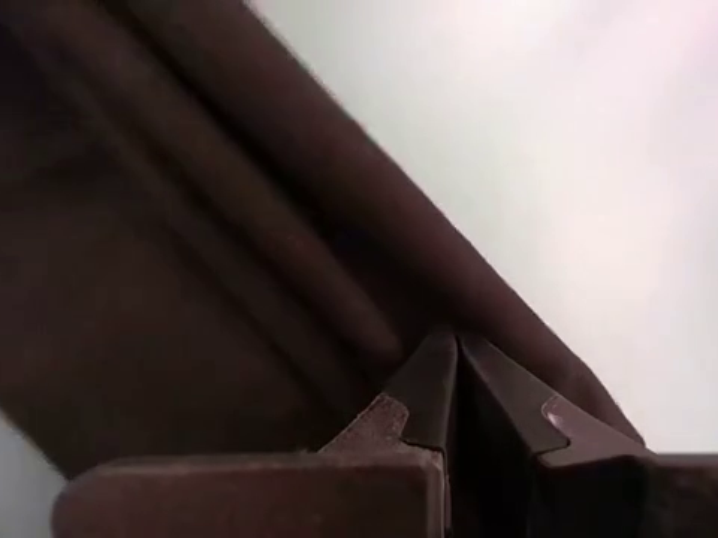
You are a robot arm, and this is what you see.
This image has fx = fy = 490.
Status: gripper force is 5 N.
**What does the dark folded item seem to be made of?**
Fabric, by the look of it

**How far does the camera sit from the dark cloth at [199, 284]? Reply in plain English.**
Roughly 4.0 in.

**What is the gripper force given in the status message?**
The gripper force is 5 N.

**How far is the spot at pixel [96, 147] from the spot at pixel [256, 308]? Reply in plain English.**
It comes to 1.7 in.

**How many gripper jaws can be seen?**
Two gripper jaws can be seen.

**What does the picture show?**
A dark, folded piece of what looks like cloth lies on a pale surface, with the gripper's jaws close to it at the bottom of the view.

